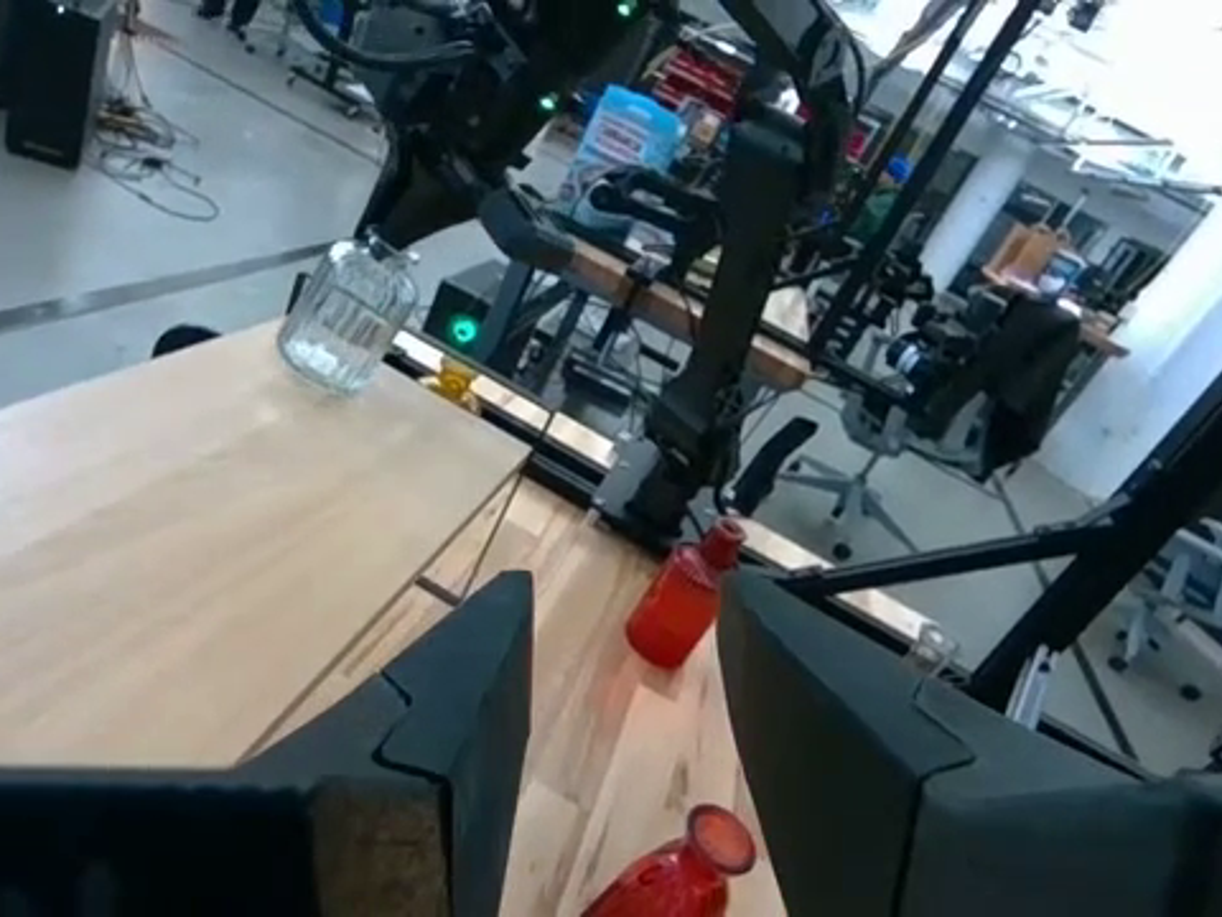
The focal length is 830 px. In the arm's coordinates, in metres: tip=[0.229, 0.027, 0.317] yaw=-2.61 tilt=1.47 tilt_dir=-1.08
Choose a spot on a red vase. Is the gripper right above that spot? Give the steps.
Red vase: at (696, 857)
Going straight down, the gripper lands: below the picture
Offset right in the picture ≈ 0.159 m
Offset up in the picture ≈ 0.179 m
Picture right, in the arm's axes = (cos(yaw), sin(yaw)) = (cos(-2.61), sin(-2.61)) = (-0.862, -0.507)
Picture up, in the arm's axes = (-sin(yaw), cos(yaw)) = (0.507, -0.862)
Move = offset right × picture right + offset up × picture up = 0.159 × (-0.862, -0.507) + 0.179 × (0.507, -0.862) = (-0.046, -0.235) m
Target = tip + move = (0.229, 0.027) + (-0.046, -0.235) = (0.183, -0.208) m
Length of the move = √((-0.046)² + (-0.235)²) = 0.239 m
Lined up (within 0.02 m)? 0.239 ≥ 0.02, so no
